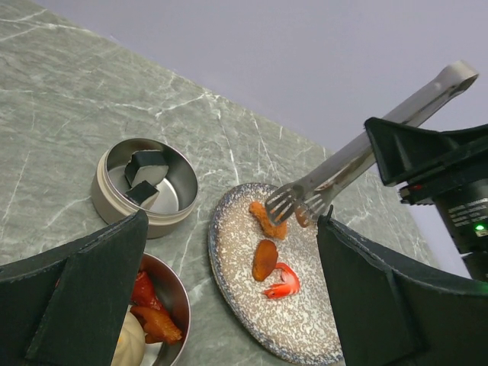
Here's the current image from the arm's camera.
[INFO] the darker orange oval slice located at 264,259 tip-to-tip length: 0.061 m
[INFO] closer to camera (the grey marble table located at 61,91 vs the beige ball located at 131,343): The beige ball
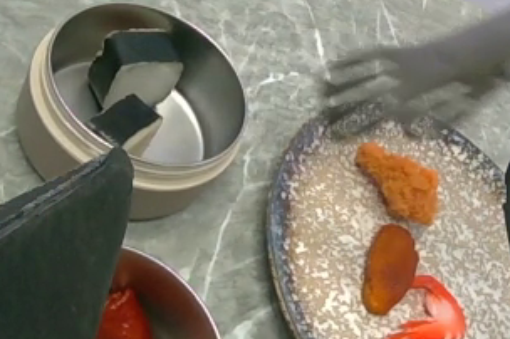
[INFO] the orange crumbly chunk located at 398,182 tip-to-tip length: 0.060 m
